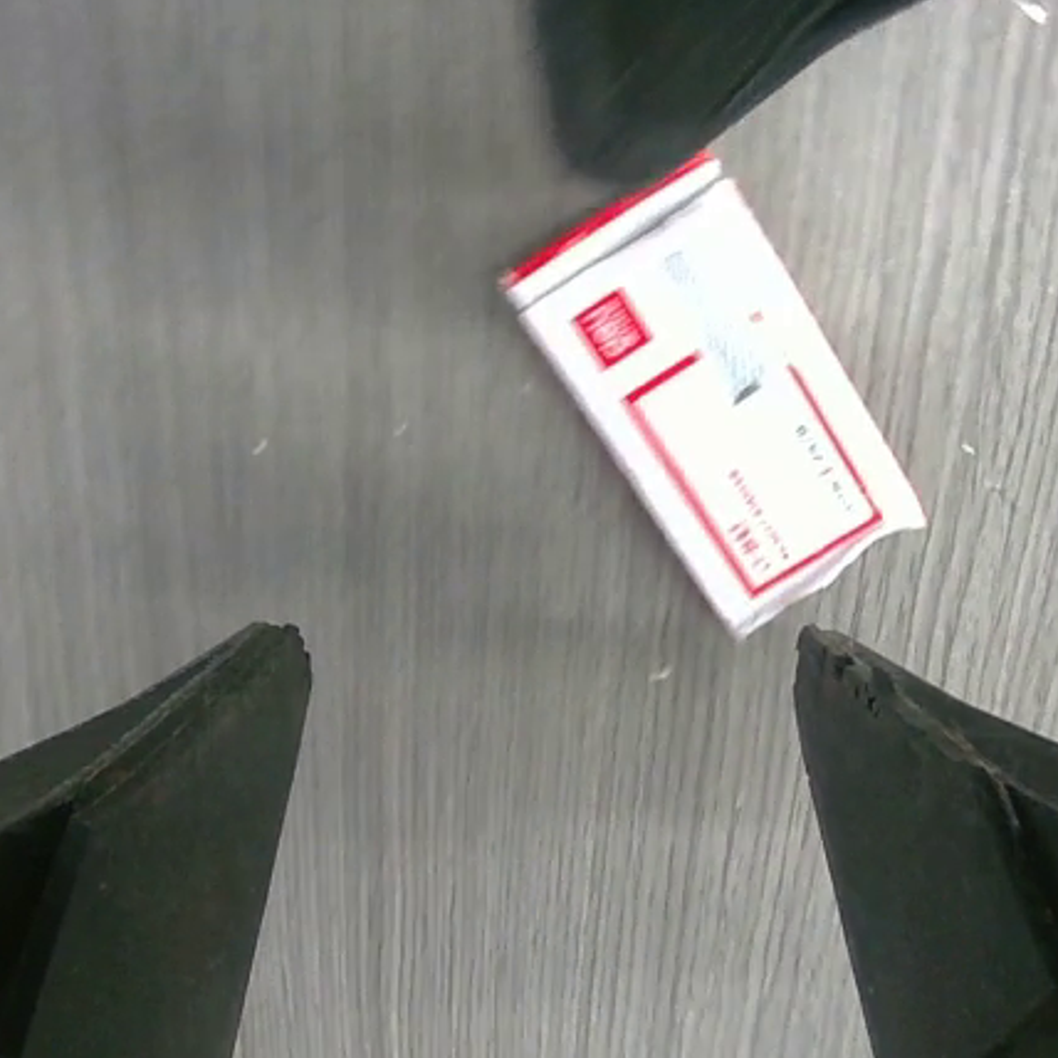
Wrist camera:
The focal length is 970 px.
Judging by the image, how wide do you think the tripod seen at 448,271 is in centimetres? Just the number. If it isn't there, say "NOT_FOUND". NOT_FOUND
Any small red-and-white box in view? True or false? True
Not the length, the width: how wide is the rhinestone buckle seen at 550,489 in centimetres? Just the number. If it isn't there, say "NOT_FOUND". NOT_FOUND
